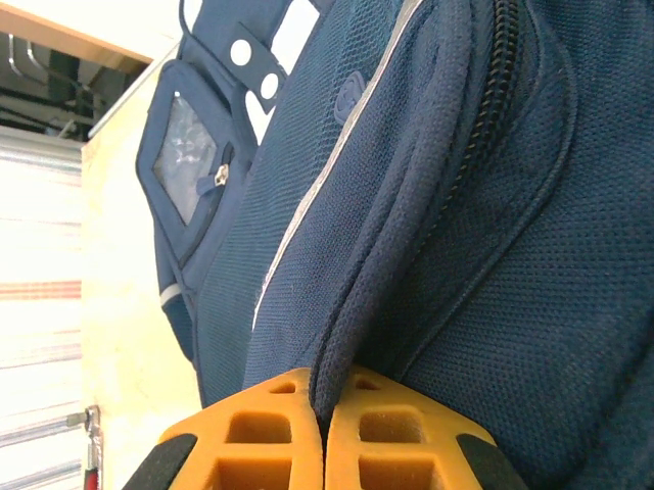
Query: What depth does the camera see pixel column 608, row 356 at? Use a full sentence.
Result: Pixel column 608, row 356 is at a depth of 61 mm.
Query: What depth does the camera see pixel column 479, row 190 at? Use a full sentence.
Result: Pixel column 479, row 190 is at a depth of 72 mm.
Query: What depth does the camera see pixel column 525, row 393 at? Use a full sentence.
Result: Pixel column 525, row 393 is at a depth of 67 mm.
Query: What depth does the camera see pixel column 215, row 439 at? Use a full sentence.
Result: Pixel column 215, row 439 is at a depth of 62 mm.
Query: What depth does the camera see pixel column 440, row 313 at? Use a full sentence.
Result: Pixel column 440, row 313 is at a depth of 78 mm.
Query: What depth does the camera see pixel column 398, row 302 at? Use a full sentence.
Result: Pixel column 398, row 302 is at a depth of 81 mm.
